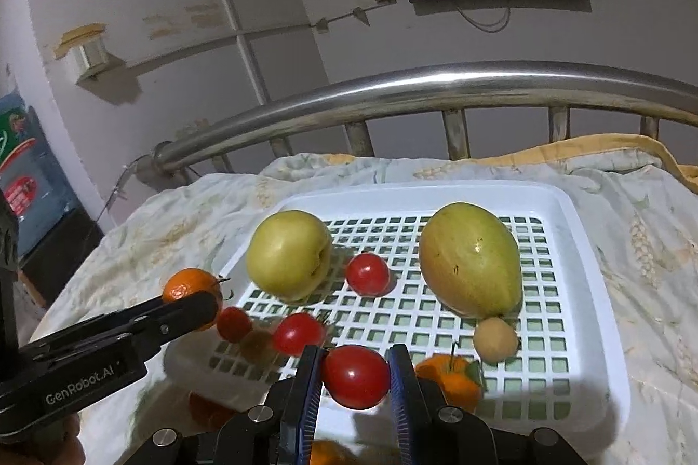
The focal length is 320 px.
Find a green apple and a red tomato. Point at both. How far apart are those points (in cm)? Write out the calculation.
Green apple: pixel (289, 255), depth ≈ 22.6 cm
Red tomato: pixel (355, 377), depth ≈ 10.4 cm
Offset in the image plane ≈ 6.6 cm
Depth offset = 22.6 - 10.4 = 12.2 cm
Straight-line distance = √(offset in the image plane² + depth offset²) = √(6.6² + 12.2²) = 13.9 cm
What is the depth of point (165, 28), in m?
0.57
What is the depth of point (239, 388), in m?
0.18
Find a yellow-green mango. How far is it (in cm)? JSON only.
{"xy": [468, 265], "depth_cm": 17.6}
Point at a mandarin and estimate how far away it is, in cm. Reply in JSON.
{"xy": [450, 380], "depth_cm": 14.7}
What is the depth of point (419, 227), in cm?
30.2
